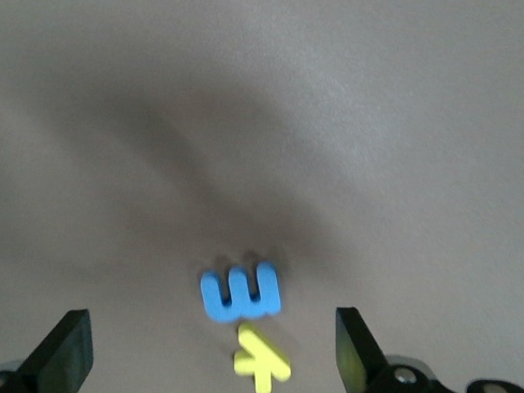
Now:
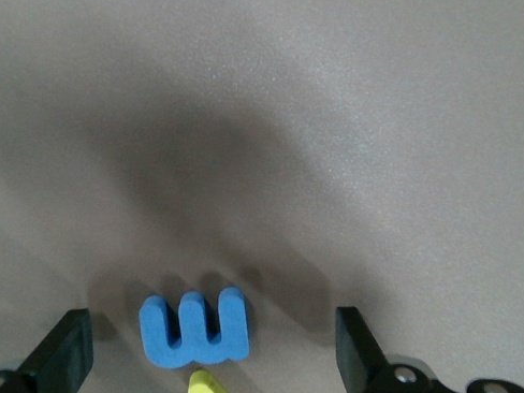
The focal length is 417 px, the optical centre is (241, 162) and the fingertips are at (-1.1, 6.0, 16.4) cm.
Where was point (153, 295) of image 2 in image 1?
[208, 271]
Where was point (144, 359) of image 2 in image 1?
[205, 317]
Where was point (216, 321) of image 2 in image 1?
[256, 286]
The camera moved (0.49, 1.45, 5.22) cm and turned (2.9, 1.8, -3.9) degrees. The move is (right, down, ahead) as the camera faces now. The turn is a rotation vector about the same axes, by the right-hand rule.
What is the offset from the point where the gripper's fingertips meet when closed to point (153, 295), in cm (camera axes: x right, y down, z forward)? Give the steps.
In image 1: (208, 271)
Lens distortion: small
Corrected for the turn = (208, 271) rotated by (-2.9, -1.8, 3.9) degrees = (186, 291)
Disparity in x = 186 - 153 = 33 px
Pixels from centre = 186 - 241 = -55 px
Depth = (focal length * move right - pixels from centre * move ahead) / disparity = (417 * 0.49 - (-55) * 5.22) / 33 = (204.33 - (-287.1)) / 33 = 491.43 / 33 = 14.9 cm
Right of the camera = (x - centre x) * depth / focal length = (153 - 241) * 14.9 / 417 = -3.1 cm
Down from the camera = (y - centre y) * depth / focal length = (295 - 162) * 14.9 / 417 = 4.8 cm
Offset = (right, down, depth) - fingertips = (-3.1, 4.8, 14.9) - (-1.1, 6.0, 16.4) = (-2.0, -1.2, -1.5) cm
If I closed now, would that point be between the fingertips? maybe
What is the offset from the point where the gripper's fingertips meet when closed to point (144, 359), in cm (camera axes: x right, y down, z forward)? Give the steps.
In image 1: (205, 317)
Lens distortion: small
Corrected for the turn = (205, 317) rotated by (-2.9, -1.8, 3.9) degrees = (179, 339)
Disparity in x = 179 - 144 = 35 px
Pixels from centre = 179 - 241 = -62 px
Depth = (focal length * move right - pixels from centre * move ahead) / disparity = (417 * 0.49 - (-62) * 5.22) / 35 = (204.33 - (-323.64)) / 35 = 527.97 / 35 = 15.1 cm
Right of the camera = (x - centre x) * depth / focal length = (144 - 241) * 15.1 / 417 = -3.5 cm
Down from the camera = (y - centre y) * depth / focal length = (359 - 162) * 15.1 / 417 = 7.1 cm
Offset = (right, down, depth) - fingertips = (-3.5, 7.1, 15.1) - (-1.1, 6.0, 16.4) = (-2.4, 1.1, -1.3) cm
If I closed now, would that point be between the fingertips? maybe
